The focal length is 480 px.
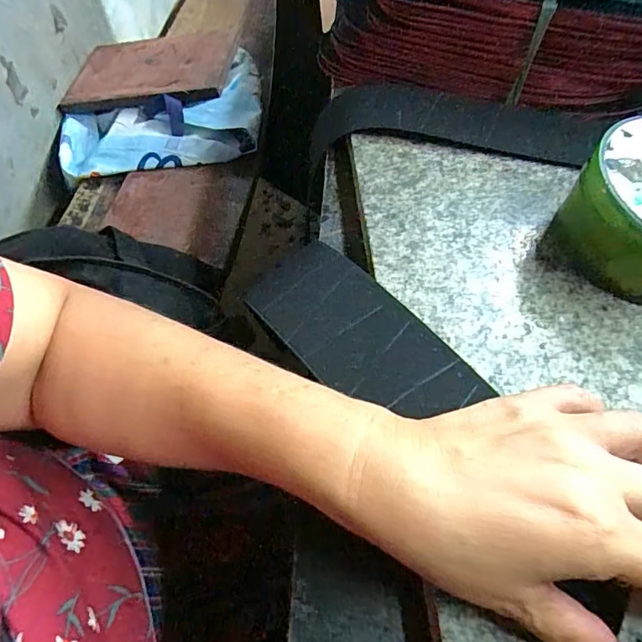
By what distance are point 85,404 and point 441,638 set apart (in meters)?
0.20

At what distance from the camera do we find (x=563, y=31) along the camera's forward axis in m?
0.34

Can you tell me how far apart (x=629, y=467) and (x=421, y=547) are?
0.09 metres

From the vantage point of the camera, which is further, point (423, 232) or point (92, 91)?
point (92, 91)

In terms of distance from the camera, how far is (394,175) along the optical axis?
1.106 feet

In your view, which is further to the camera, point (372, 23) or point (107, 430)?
point (372, 23)

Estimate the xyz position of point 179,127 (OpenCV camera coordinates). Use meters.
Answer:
(-0.218, -0.300, 0.709)

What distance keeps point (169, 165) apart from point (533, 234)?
1.815ft

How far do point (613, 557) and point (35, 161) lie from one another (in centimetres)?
90.4

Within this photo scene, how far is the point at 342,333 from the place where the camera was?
27.8 cm

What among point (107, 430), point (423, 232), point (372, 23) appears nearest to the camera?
point (107, 430)

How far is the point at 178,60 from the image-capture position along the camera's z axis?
2.609 ft

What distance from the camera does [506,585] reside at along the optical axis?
0.600ft

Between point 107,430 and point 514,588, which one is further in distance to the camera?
point 107,430

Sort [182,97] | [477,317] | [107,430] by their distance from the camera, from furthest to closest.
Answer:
[182,97]
[477,317]
[107,430]

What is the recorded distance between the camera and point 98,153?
0.72 metres

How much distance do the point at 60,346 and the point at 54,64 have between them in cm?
74.7

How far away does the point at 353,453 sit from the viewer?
20.0 centimetres

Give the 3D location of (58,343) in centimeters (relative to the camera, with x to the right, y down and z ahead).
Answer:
(-14.1, 1.1, 26.0)

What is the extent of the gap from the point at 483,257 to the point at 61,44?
84.9cm

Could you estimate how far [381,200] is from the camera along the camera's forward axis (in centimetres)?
32.4

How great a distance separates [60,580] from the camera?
0.944 ft

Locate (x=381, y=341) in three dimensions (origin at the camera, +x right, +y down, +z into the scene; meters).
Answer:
(0.034, 0.010, 0.271)
